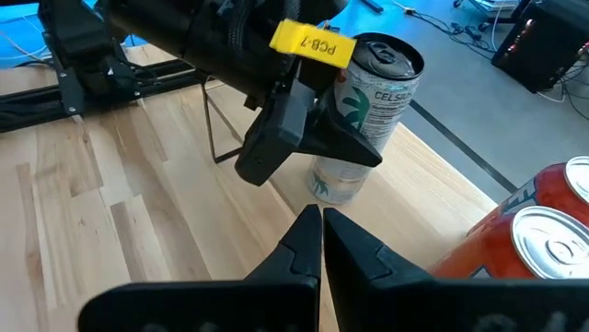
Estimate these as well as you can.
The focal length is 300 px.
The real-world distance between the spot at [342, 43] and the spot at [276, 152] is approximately 69 millimetres.
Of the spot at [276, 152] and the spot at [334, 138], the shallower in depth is the spot at [276, 152].
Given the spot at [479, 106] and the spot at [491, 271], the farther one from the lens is the spot at [479, 106].
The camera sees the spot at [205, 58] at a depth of 195 millimetres.
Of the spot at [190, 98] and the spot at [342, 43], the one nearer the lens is the spot at [342, 43].
